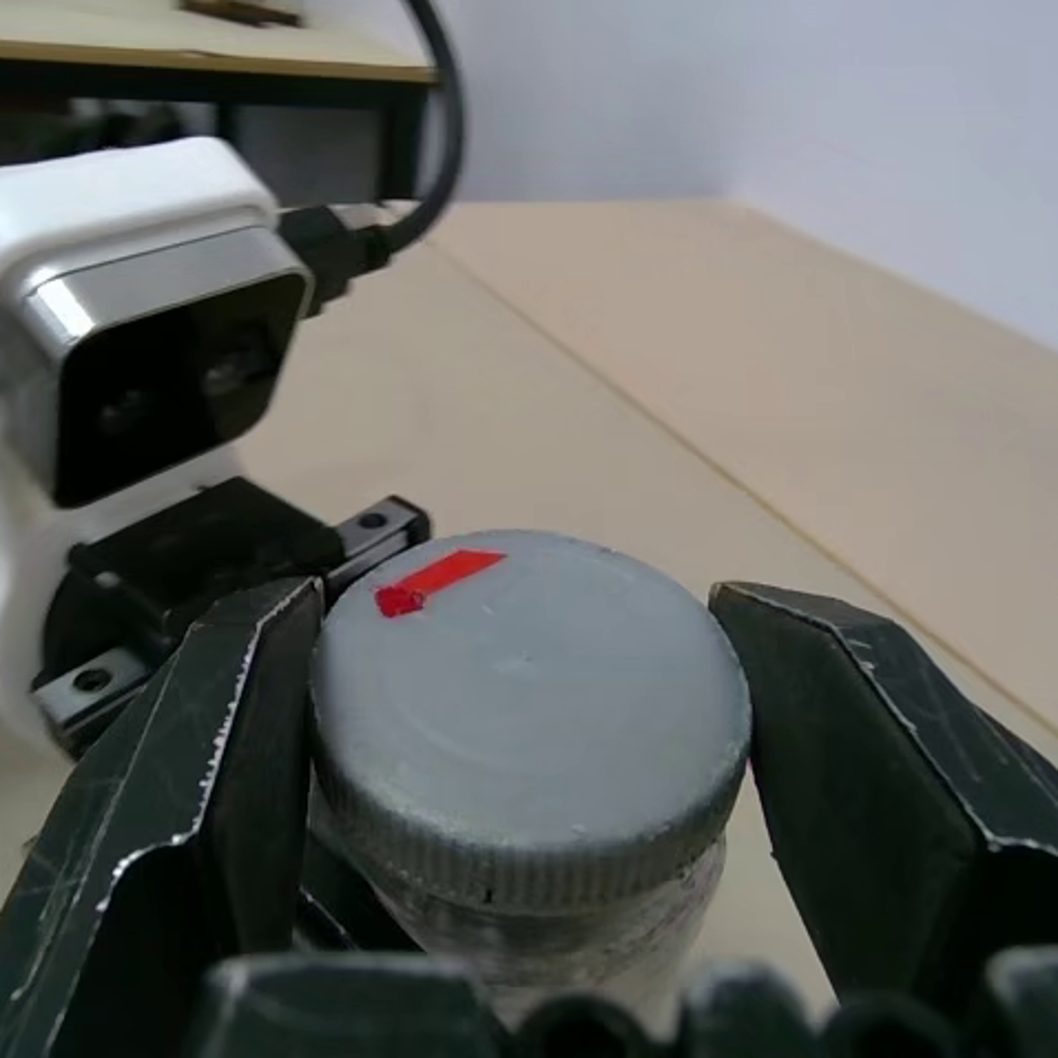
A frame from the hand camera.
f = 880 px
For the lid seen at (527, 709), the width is 4.3 centimetres.
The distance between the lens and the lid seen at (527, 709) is 8.5 centimetres.
